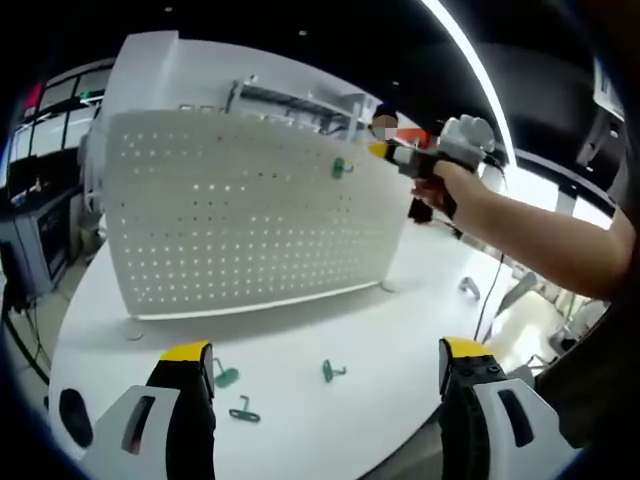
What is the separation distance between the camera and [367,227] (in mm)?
523

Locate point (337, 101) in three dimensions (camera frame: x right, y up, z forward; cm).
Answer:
(21.9, 221.3, 274.9)

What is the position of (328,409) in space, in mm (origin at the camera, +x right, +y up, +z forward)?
(8, -251, 252)

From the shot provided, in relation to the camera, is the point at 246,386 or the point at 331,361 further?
the point at 331,361

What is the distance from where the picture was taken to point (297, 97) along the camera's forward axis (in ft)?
6.46

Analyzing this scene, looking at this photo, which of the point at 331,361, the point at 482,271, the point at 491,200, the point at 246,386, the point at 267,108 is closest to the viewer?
the point at 491,200

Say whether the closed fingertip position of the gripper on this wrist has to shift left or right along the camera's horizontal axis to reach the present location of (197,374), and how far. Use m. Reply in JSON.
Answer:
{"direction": "left", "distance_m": 0.051}

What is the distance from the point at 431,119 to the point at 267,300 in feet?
15.16

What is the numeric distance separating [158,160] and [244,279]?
270 millimetres

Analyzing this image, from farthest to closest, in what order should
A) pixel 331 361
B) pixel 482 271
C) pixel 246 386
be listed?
pixel 482 271
pixel 331 361
pixel 246 386

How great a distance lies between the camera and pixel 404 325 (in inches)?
19.10

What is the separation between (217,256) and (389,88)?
3.72 metres

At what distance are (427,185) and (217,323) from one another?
451mm

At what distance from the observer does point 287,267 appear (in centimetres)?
43.9

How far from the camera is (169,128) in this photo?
212 mm

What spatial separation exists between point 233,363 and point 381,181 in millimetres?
494

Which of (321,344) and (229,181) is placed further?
(321,344)

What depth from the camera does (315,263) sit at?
0.48 m

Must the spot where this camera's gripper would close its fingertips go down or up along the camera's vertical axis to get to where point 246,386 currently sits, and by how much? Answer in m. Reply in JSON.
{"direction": "down", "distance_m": 0.168}

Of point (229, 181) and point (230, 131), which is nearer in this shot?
point (230, 131)

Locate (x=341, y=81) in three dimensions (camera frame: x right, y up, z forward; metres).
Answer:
(0.285, 2.556, 2.608)

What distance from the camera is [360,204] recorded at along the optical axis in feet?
1.56

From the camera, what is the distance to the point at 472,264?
112.5cm

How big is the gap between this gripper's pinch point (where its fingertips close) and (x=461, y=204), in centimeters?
21.3

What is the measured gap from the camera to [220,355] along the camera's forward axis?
0.980ft

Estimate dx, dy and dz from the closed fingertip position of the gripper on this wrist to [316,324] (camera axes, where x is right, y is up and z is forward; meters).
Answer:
(-0.012, -0.123, 0.315)

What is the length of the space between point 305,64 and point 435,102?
2.29 meters
